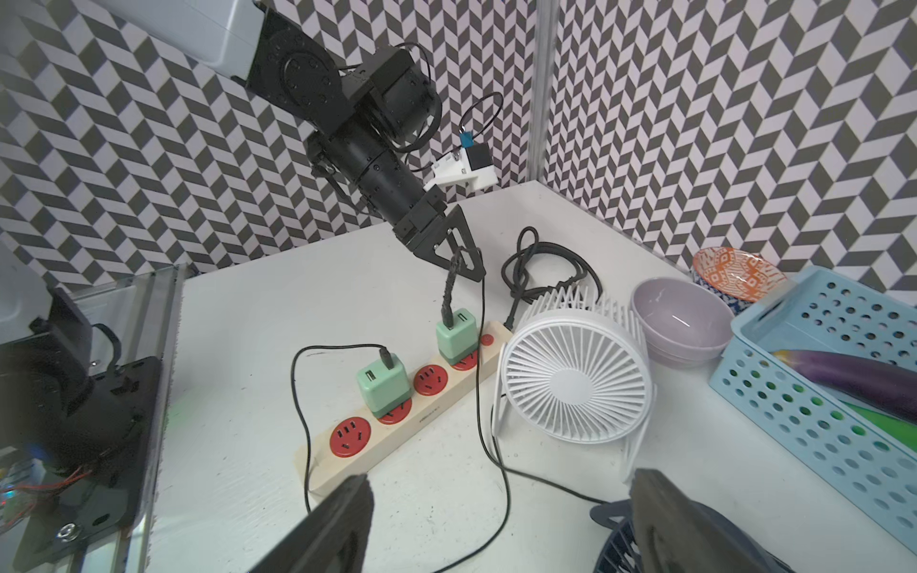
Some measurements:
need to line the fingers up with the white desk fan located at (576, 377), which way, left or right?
Going by the photo, right.
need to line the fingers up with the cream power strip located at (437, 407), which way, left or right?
Going by the photo, left.
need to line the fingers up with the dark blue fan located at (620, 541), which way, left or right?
Going by the photo, right.
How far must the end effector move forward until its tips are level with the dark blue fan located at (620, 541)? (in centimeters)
Still 7.1 centimeters.
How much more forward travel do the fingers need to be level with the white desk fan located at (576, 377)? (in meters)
Around 0.149 meters forward.
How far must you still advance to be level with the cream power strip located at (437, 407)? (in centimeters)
Approximately 19.5 centimeters.
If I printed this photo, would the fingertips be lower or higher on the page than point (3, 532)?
In the photo, the fingertips appear higher than point (3, 532).
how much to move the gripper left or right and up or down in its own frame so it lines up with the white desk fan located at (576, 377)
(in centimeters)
Shift 7.4 centimeters right and 8.5 centimeters down.
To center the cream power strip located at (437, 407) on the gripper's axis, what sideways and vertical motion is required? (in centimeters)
You'd move 5.1 centimeters left and 16.2 centimeters down.
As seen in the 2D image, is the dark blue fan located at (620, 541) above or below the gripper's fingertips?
The dark blue fan located at (620, 541) appears below the gripper's fingertips in the 2D image.
